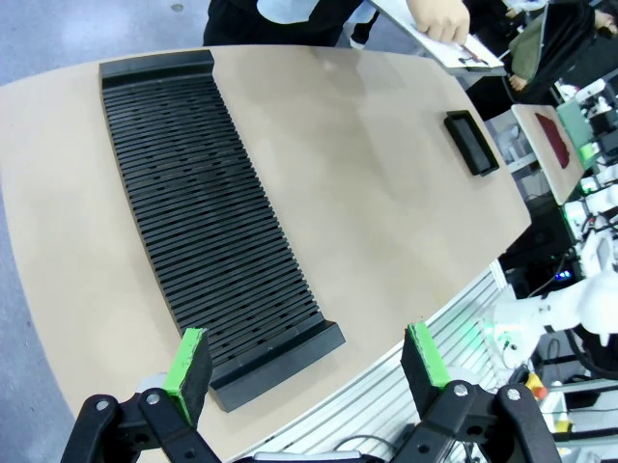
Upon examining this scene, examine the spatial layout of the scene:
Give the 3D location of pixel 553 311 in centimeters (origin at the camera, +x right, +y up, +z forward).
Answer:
(65.1, -19.7, 75.6)

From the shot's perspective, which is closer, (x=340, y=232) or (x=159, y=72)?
(x=159, y=72)

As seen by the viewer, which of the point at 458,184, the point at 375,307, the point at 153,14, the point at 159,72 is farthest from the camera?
the point at 153,14

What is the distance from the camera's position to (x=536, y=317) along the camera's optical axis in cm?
80.2

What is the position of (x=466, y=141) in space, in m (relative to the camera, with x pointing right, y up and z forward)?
(0.422, 0.255, 0.847)

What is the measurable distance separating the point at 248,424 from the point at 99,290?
23.4 cm

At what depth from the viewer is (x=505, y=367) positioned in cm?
85.7

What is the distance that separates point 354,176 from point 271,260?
0.243 meters

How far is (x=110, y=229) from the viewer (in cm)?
36.8

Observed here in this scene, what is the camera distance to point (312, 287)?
0.486 m

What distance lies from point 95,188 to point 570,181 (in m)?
2.360

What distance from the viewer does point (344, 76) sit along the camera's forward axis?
0.680 meters

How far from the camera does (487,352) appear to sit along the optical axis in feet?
2.853

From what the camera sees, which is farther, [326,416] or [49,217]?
[326,416]

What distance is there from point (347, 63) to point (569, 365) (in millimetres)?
2927

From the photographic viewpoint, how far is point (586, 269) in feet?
4.825

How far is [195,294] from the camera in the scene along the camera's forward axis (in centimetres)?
38.0
